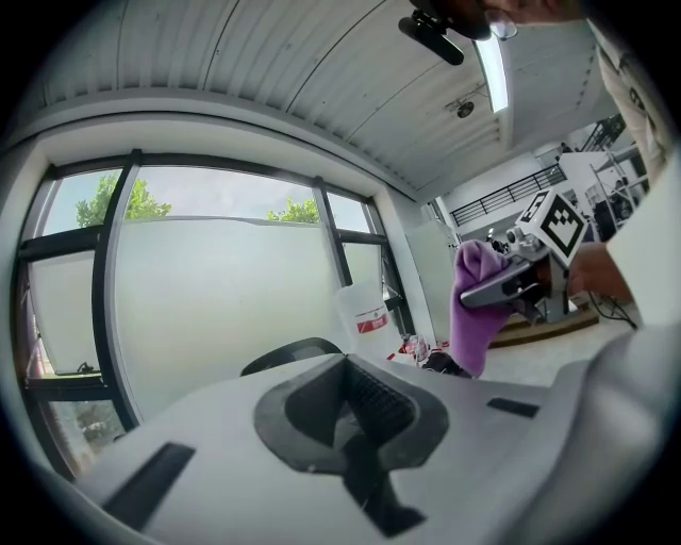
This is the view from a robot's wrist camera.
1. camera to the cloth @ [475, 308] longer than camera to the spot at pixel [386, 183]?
No.
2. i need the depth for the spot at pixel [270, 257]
~117.1 centimetres.
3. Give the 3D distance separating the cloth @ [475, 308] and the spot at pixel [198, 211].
~149.2 centimetres.
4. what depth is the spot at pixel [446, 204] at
~652.7 centimetres.
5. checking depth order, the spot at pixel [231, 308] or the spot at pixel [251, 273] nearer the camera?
The spot at pixel [231, 308].
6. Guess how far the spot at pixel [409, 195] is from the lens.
~269.5 centimetres.
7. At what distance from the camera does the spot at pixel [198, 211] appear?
~88.4 centimetres.
